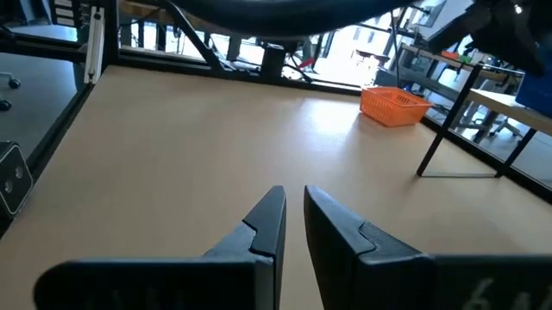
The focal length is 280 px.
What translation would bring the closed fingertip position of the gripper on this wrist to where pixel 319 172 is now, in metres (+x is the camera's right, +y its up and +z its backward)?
(0.051, -0.005, -0.290)

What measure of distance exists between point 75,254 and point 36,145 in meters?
0.177

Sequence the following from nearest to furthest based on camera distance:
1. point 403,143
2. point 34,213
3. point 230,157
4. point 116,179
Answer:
1. point 34,213
2. point 116,179
3. point 230,157
4. point 403,143

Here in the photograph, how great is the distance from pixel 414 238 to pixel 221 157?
0.840ft

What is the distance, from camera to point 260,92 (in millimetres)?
633

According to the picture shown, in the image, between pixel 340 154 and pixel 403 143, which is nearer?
pixel 340 154

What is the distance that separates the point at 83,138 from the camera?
0.337 meters

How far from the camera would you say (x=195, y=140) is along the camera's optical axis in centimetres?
39.3

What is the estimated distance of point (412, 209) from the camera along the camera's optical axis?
0.373m

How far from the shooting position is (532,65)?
0.285 metres

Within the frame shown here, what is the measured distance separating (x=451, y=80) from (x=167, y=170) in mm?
4094

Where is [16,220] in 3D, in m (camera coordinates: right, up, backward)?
(-0.208, -0.052, -0.222)

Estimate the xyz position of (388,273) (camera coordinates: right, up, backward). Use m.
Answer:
(0.019, -0.020, -0.048)

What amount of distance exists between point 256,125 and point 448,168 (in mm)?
367

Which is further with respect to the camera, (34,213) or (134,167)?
(134,167)

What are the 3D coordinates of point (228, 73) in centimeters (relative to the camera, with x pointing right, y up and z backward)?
(-11.3, 19.3, -65.4)

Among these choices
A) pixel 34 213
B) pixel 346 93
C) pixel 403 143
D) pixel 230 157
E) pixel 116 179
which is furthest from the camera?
pixel 346 93

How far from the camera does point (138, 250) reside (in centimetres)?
22.6

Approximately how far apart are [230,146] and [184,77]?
28.3cm

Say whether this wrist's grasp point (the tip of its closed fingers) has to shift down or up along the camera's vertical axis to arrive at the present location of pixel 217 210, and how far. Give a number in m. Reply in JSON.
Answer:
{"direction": "down", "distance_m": 0.037}

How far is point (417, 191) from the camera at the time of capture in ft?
1.378

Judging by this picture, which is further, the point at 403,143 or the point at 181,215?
the point at 403,143

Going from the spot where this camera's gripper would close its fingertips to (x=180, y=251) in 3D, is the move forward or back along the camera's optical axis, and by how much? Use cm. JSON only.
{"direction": "forward", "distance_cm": 12.6}

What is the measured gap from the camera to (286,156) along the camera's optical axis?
0.416 meters

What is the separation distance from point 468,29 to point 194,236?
1.045 ft

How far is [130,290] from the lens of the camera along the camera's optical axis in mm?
34

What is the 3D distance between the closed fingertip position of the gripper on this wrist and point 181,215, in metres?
0.193
